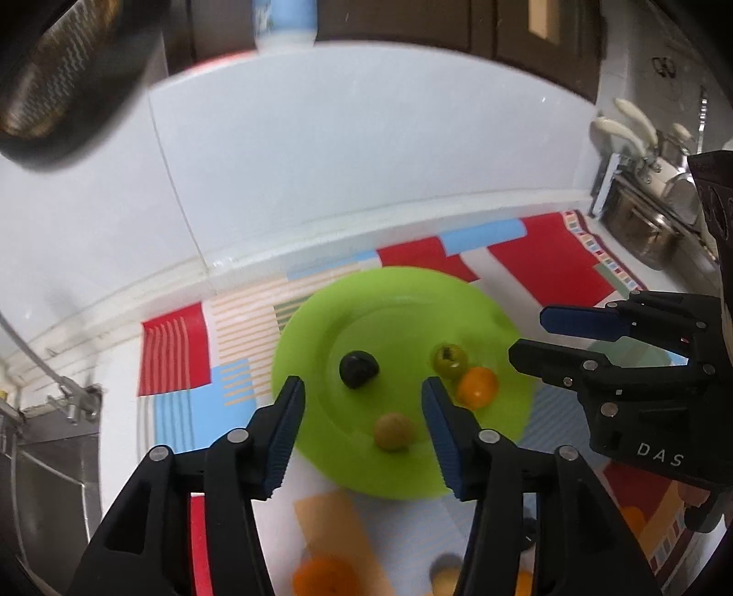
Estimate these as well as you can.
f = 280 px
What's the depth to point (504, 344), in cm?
Close to 22.8 centimeters.

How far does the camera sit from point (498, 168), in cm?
Maybe 31.5 centimeters.

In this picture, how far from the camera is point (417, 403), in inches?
Around 8.2 inches.

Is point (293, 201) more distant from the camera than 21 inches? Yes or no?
No.

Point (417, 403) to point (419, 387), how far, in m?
It comes to 0.015 meters.

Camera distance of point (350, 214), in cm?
Maybe 29.5 centimeters.

